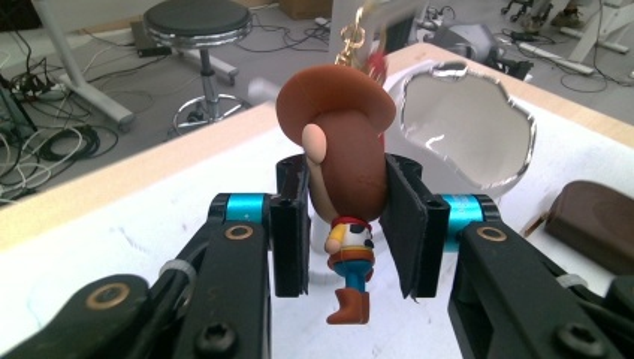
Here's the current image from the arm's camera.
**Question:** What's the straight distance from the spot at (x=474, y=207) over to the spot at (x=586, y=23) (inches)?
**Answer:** Roughly 144.1 inches in a straight line.

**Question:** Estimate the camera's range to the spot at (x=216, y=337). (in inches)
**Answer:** About 1.9 inches.

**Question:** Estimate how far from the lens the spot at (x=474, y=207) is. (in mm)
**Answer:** Estimated at 85 millimeters.

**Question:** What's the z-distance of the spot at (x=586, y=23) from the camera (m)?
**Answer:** Somewhere near 2.692 meters.

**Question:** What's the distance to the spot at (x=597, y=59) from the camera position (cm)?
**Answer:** 244.2 centimeters from the camera.

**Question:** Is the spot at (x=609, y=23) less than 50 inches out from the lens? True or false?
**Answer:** false

